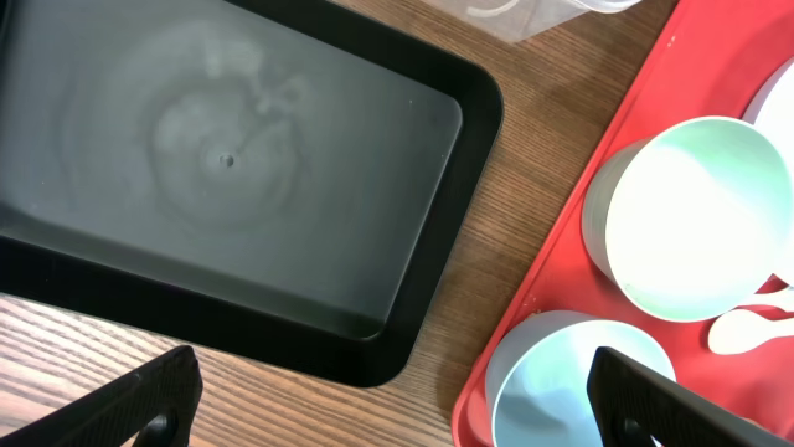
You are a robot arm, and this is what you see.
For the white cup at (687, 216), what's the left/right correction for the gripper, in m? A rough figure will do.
0.20 m to the right
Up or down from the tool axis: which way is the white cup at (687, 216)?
Down
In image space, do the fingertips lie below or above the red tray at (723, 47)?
Below
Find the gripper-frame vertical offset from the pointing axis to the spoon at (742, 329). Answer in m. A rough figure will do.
0.13 m down
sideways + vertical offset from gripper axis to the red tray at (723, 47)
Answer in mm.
214 mm to the right, then 61 mm up
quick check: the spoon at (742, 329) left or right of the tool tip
Right
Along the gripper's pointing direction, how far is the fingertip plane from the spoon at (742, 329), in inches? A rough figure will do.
6 in
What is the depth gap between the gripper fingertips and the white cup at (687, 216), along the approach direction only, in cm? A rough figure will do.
18 cm
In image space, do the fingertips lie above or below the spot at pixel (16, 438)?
Above
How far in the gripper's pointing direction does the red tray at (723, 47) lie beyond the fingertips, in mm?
216 mm
